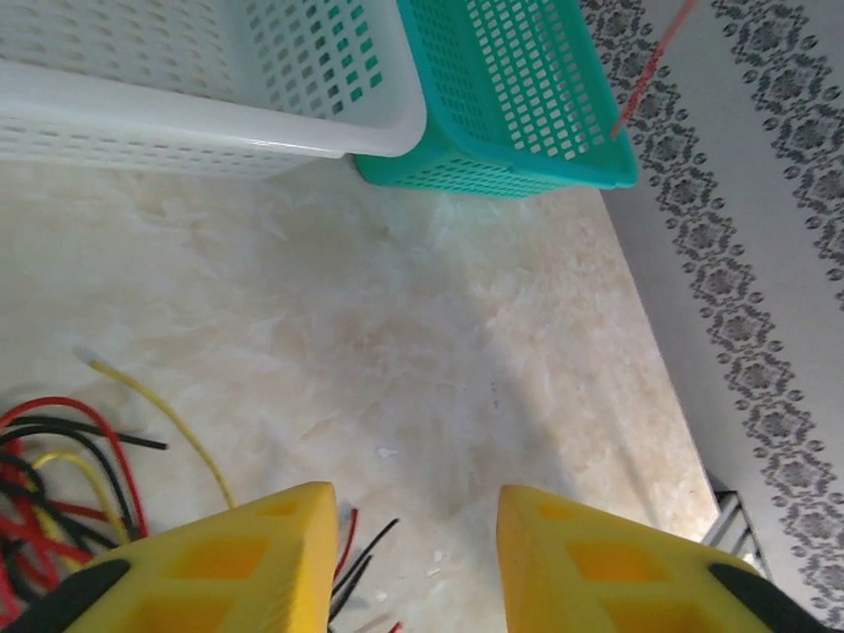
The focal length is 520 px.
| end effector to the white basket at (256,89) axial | 27.4 centimeters. |
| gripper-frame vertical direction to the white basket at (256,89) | Up. |
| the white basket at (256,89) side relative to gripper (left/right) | Left. |
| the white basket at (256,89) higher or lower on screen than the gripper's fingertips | Higher. |
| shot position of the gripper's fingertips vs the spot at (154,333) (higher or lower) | Lower. |
